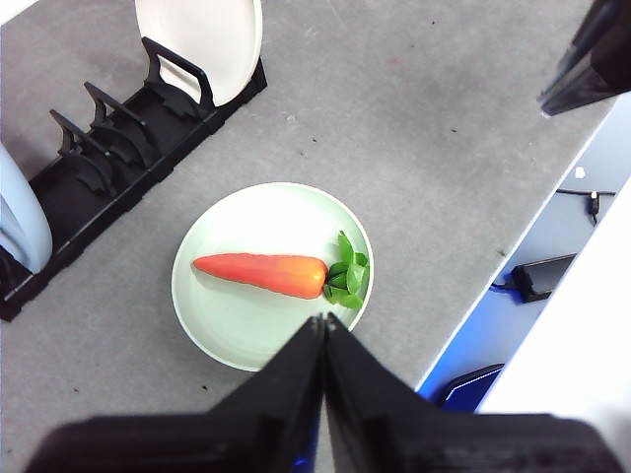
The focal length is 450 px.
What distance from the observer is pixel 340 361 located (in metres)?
0.10

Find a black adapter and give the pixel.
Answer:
[536, 278]

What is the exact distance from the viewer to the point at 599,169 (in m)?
1.36

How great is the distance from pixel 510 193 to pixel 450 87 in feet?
0.53

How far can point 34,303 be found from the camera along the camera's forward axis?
0.47 m

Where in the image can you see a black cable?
[582, 193]

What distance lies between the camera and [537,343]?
37.9cm

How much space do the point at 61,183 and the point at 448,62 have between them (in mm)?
497

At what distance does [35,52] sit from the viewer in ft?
2.11

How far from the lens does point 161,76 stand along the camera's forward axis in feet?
1.86

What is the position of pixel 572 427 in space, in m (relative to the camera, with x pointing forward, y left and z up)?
(0.055, -0.030, -0.023)

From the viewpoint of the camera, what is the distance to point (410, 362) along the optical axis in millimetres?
414

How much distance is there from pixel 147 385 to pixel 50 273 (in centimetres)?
16.8

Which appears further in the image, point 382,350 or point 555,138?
point 555,138

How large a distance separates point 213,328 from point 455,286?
0.24 m

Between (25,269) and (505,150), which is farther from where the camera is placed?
(505,150)

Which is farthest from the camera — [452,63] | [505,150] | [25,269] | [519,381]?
[452,63]

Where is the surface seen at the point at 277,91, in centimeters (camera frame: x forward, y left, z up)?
(57.6, 5.8, 18.8)

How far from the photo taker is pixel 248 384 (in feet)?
0.29
